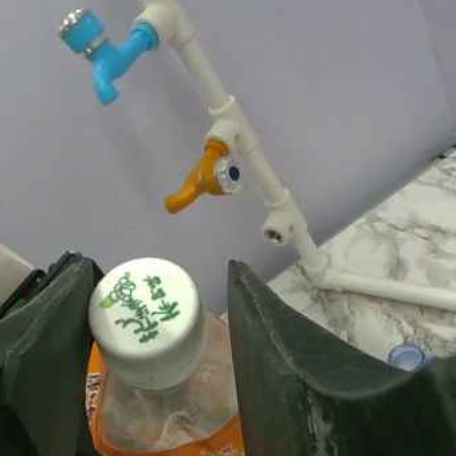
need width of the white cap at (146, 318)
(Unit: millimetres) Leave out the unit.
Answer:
27
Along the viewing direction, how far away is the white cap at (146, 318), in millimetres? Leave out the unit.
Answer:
128
